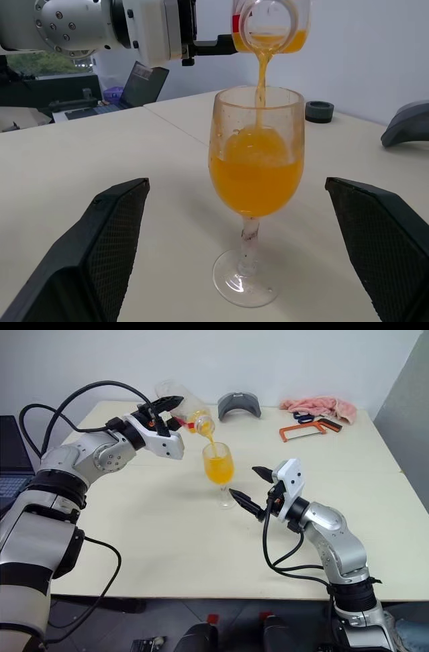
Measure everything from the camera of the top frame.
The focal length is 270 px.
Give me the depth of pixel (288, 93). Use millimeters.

About 184mm.

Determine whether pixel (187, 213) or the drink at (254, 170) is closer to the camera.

The drink at (254, 170), it seems.

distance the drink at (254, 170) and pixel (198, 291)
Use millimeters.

My estimate is 138mm.

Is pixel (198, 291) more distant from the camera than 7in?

Yes

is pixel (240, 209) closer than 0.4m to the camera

Yes

